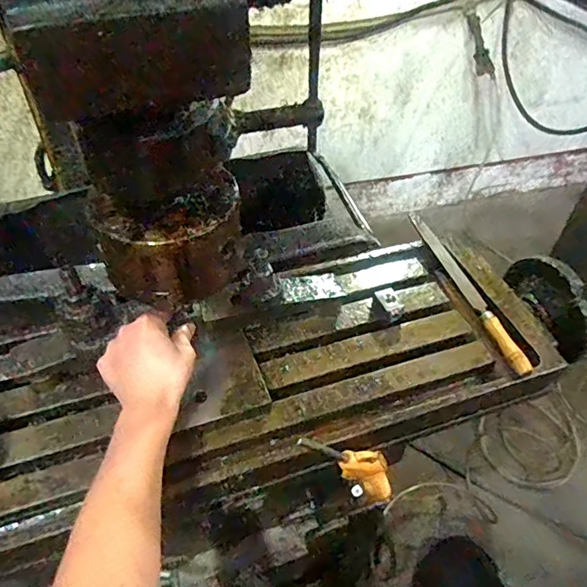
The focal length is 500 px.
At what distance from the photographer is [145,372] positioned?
0.44m

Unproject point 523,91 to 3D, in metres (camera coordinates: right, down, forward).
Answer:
(0.953, -0.837, 2.073)

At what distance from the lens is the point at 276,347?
1.840ft

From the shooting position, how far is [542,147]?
2115mm

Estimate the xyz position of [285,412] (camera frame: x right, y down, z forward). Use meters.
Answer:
(-0.008, 0.119, 0.501)

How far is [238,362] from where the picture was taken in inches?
20.53

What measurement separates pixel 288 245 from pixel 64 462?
35.0 centimetres

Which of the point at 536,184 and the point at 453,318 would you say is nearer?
the point at 453,318

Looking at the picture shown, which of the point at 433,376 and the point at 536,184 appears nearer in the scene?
the point at 433,376

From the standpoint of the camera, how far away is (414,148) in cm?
199.7

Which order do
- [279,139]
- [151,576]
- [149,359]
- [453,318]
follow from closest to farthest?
[151,576] → [149,359] → [453,318] → [279,139]

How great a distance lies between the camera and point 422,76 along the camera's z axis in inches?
69.26

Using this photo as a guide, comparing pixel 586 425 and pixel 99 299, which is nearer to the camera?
pixel 99 299

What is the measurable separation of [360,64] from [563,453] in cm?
134.9

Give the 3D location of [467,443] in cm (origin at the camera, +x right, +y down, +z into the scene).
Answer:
(49.3, 42.3, 141.5)

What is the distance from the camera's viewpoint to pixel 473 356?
1.841 ft

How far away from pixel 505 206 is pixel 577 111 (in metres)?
0.45

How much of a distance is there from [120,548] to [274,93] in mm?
1495

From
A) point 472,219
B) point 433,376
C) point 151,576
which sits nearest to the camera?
point 151,576

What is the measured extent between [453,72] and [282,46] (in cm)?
66.0

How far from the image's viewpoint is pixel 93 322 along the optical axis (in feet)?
1.56

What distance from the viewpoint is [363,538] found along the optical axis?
73.3cm

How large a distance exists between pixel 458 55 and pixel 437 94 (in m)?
0.16
